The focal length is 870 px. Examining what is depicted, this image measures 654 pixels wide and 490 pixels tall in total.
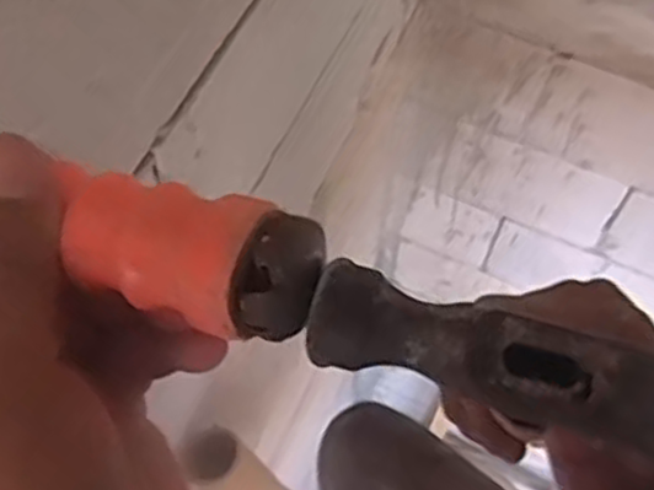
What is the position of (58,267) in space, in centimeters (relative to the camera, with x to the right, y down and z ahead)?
(-6.7, 0.5, 21.5)

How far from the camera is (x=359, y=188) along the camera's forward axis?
55.32 inches

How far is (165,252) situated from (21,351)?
1.64 inches

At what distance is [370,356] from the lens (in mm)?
200

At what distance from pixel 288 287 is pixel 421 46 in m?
0.977

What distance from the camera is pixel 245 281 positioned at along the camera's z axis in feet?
0.641

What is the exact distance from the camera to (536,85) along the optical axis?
1104 millimetres

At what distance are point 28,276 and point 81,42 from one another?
198 mm

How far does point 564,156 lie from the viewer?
1198mm

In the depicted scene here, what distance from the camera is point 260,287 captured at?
19.5 centimetres

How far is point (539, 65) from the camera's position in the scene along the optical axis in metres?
1.072

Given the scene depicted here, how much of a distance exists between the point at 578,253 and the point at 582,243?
2.4cm

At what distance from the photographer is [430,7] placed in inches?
42.07

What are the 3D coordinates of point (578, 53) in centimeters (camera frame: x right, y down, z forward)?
(29.7, -22.8, 102.6)

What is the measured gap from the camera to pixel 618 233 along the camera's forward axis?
50.35 inches

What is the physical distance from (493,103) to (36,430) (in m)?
1.034

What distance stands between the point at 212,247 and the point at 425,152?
3.694 ft

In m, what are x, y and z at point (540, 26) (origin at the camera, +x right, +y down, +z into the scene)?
(0.251, -0.259, 1.019)
